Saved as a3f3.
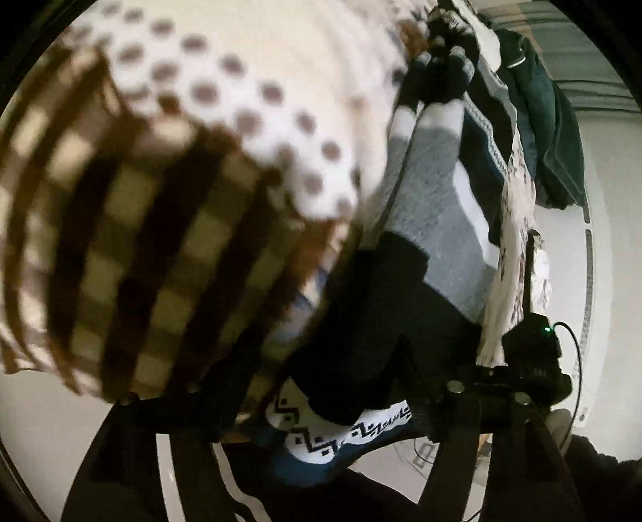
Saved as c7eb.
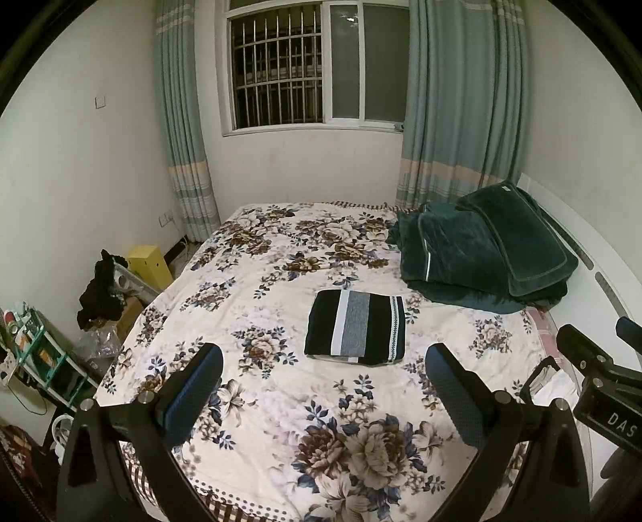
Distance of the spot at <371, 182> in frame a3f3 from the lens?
12.9 centimetres.
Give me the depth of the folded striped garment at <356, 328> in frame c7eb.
68.0 centimetres.
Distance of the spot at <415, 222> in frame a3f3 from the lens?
12.8 centimetres.
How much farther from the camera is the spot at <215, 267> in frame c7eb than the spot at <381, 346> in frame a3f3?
92.0 centimetres.
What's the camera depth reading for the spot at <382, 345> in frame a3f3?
11.9 centimetres.
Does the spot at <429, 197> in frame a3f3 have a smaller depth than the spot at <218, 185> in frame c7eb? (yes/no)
Yes.
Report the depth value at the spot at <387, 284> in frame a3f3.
11.9 centimetres.
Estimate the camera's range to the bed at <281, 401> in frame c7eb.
58.8 centimetres.
